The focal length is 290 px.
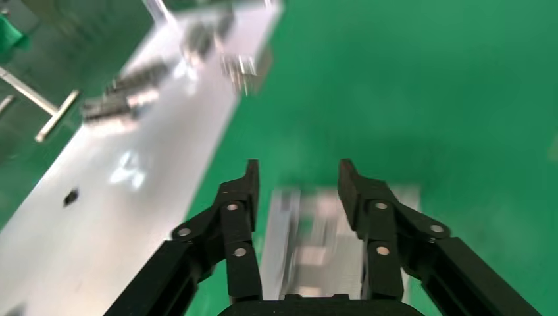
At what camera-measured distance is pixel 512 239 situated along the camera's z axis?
0.211m

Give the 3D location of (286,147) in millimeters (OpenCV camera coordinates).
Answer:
(7, -15, 307)

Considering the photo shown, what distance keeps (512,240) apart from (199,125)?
0.435m

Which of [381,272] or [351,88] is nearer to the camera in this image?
[381,272]

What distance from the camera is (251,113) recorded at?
1.133ft

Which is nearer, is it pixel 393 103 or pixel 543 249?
pixel 543 249

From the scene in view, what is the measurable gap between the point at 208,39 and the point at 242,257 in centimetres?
65.5

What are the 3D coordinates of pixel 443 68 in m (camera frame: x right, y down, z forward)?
(0.182, -0.103, 0.315)

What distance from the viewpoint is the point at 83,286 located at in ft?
1.197

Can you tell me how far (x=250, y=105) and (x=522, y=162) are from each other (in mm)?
277

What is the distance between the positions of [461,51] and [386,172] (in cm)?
18.2

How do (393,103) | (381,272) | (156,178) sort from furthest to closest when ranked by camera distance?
(156,178)
(393,103)
(381,272)

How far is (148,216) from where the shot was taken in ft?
1.319

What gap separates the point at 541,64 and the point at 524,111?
6.8 cm

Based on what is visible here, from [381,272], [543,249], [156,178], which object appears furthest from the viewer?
[156,178]

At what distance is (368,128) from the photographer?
296mm

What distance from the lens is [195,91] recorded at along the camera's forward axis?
557 mm

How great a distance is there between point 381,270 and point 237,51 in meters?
0.604

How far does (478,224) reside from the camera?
222 mm

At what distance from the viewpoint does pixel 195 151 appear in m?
0.454

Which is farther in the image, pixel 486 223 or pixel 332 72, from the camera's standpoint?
pixel 332 72

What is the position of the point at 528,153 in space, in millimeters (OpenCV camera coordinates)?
(213, -7, 243)

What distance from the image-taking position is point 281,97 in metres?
0.348
